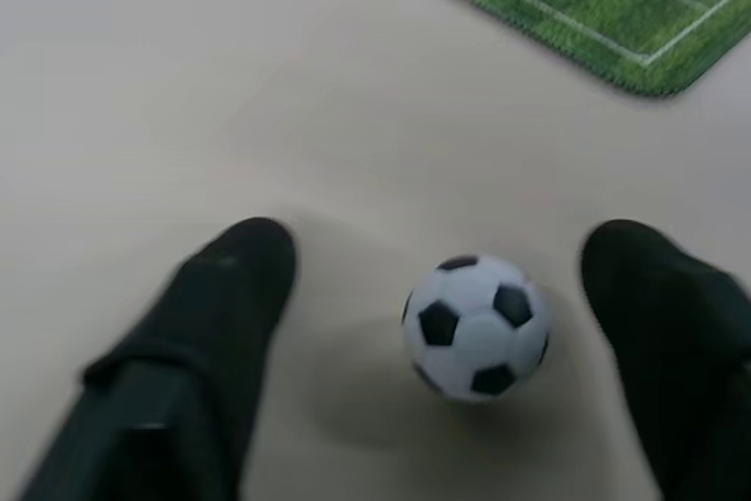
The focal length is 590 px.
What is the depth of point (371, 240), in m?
0.108
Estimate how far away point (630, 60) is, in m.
0.158
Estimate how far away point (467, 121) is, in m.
0.132
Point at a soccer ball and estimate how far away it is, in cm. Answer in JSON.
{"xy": [476, 319], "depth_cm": 8.6}
